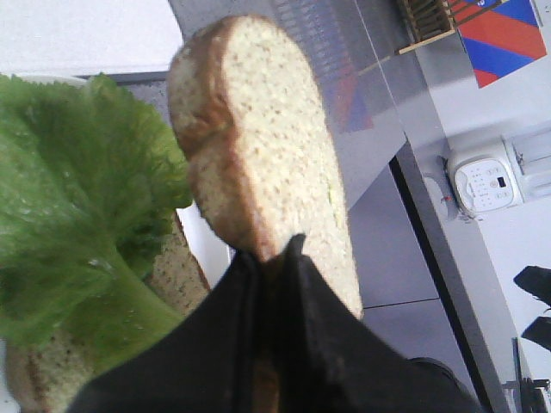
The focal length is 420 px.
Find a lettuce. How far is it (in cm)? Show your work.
Position in the image: (92, 163)
Opposite edges: (95, 77), (95, 361)
Size in the image = 361 − 77 = 284 px
True size ≈ 13.2 cm
Depth = focal length × true size / size in the image = 420 × 13.2 / 284 = 19.5 cm
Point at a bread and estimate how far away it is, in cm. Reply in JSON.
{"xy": [247, 116], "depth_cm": 11.2}
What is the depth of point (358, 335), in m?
0.08
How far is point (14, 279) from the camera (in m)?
0.17
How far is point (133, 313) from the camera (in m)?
0.19
